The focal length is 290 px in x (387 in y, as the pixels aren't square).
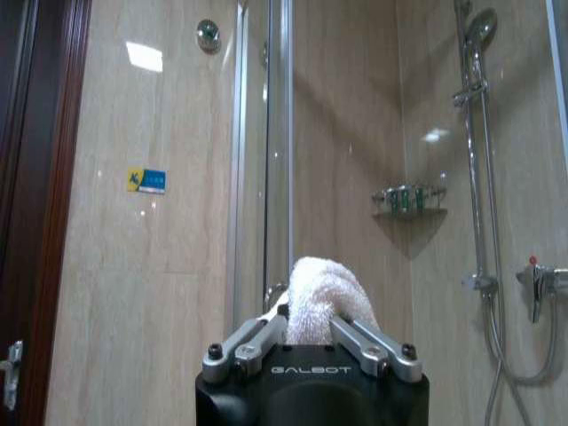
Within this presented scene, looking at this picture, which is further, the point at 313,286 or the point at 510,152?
the point at 510,152

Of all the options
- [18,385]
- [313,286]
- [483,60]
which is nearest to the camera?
[313,286]

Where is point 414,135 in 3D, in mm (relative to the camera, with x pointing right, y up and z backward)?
(621, 309, -1429)

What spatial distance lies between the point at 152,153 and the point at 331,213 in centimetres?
73.5

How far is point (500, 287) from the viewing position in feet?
3.316

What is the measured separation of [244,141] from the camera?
1131 mm

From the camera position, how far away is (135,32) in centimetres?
107.1

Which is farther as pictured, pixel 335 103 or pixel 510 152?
pixel 335 103

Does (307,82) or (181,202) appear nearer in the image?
(181,202)

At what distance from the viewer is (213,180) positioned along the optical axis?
3.598 ft

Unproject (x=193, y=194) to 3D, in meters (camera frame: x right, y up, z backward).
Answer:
(-0.346, 0.066, -1.064)

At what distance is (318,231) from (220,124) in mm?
515

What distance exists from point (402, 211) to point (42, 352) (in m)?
1.365

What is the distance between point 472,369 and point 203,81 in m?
1.316

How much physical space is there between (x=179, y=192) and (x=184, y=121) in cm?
20.8

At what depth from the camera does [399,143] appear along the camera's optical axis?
4.837 ft

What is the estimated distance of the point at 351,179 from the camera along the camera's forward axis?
1339 millimetres

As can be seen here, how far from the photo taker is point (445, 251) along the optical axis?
1.228 m

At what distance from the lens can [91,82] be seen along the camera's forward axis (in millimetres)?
997

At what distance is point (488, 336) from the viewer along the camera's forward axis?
1043mm

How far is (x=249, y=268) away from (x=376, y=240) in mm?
619

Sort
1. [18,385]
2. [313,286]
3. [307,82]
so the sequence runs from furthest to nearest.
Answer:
[307,82] > [18,385] > [313,286]

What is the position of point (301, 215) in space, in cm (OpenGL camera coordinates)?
(5.5, 1.1, -119.3)
